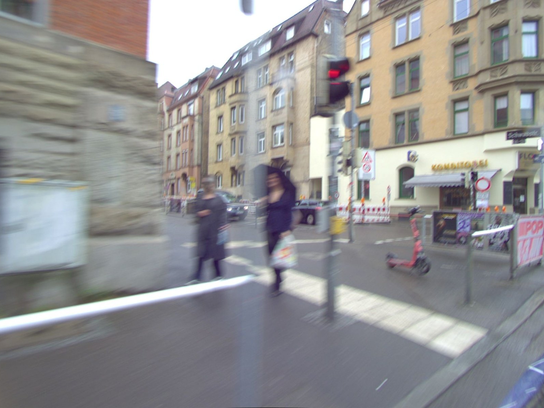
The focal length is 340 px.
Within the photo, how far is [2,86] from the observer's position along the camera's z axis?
3837mm

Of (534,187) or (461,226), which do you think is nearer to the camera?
(461,226)

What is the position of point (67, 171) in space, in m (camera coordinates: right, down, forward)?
(-2.59, -0.40, 4.25)

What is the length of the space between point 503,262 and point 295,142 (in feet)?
82.2

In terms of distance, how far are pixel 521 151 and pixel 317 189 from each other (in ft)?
51.2

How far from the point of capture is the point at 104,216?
438cm

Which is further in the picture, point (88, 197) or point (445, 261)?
point (445, 261)

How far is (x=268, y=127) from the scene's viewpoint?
6.48ft

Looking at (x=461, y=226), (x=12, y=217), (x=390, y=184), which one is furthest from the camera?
(x=390, y=184)

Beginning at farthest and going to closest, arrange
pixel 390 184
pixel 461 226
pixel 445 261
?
pixel 390 184
pixel 461 226
pixel 445 261

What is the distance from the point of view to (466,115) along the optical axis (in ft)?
67.5

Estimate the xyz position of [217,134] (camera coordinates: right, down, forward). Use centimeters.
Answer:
(-697, -851, 4259)

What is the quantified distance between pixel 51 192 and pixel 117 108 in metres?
1.41

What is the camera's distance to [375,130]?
25.1 meters

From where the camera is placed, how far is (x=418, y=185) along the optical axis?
73.7 feet

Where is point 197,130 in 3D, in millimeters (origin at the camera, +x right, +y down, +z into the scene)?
(-10423, -9885, 46726)

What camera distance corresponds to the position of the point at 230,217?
17.0 ft

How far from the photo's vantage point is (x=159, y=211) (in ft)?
16.0

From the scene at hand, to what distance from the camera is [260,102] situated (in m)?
2.13

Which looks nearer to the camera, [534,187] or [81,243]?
[81,243]

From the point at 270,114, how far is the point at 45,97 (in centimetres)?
357

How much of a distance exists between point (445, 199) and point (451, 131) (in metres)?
4.16

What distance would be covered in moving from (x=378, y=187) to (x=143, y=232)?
62.2 ft
